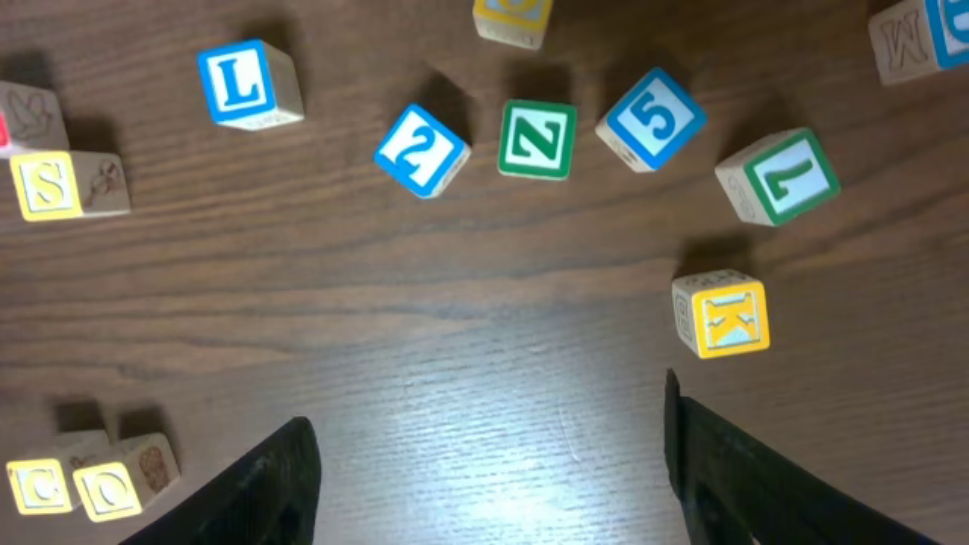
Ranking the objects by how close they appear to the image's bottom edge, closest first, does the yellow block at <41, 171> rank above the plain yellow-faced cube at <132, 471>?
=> no
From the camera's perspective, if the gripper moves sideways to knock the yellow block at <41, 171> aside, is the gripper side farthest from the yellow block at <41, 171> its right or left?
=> right
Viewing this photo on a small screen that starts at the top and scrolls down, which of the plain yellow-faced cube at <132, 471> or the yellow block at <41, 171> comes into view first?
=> the yellow block
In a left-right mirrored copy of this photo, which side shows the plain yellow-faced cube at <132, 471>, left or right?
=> right
